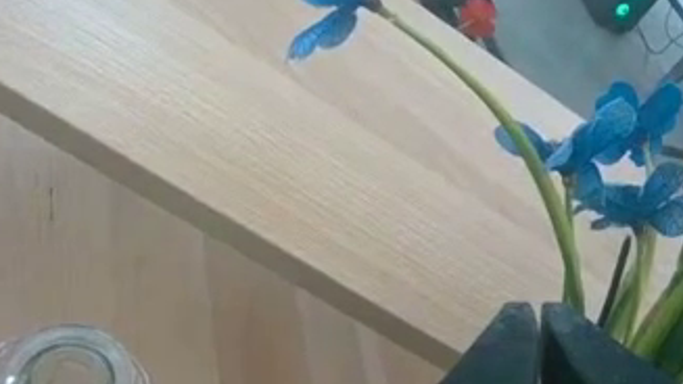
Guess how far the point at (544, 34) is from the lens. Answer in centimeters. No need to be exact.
About 295 cm
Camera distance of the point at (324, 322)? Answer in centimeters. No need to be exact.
About 39 cm
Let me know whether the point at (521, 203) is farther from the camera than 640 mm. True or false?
False
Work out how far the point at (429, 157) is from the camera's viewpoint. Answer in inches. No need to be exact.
About 11 in
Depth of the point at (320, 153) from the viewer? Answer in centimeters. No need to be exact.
About 25 cm
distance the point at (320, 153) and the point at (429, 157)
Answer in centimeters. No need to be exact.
About 5 cm
